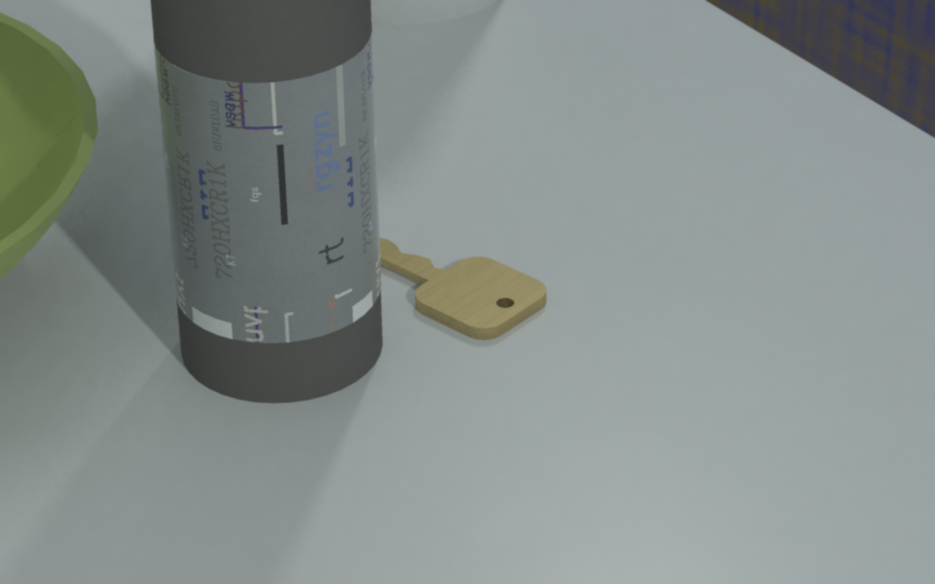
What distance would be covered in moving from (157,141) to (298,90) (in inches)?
5.37

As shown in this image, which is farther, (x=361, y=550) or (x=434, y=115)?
(x=434, y=115)

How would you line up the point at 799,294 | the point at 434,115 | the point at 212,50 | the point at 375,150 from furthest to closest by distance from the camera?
the point at 434,115
the point at 799,294
the point at 375,150
the point at 212,50

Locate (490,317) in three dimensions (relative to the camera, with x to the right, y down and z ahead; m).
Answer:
(0.005, 0.006, 0.544)

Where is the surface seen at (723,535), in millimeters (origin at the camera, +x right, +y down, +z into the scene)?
(49, 46, 486)

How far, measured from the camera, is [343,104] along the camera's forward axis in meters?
0.494

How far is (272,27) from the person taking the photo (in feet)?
1.566

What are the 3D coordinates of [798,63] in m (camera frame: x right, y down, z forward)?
(0.083, -0.058, 0.645)

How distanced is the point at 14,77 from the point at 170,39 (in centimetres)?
11.0

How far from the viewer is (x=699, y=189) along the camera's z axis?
594mm

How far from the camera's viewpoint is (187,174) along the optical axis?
1.645ft

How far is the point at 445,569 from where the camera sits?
0.478m

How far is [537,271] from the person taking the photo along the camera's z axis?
0.565 meters

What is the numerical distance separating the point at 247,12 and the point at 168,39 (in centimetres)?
2.0

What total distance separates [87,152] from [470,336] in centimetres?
9.0

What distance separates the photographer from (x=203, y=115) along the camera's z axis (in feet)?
1.608

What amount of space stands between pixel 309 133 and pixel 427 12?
0.178 meters

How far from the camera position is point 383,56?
651 mm

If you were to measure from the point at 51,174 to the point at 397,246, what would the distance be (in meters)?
0.078

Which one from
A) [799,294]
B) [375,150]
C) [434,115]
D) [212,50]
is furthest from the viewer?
[434,115]

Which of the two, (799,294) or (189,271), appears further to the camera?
(799,294)

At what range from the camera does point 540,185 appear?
23.46 inches
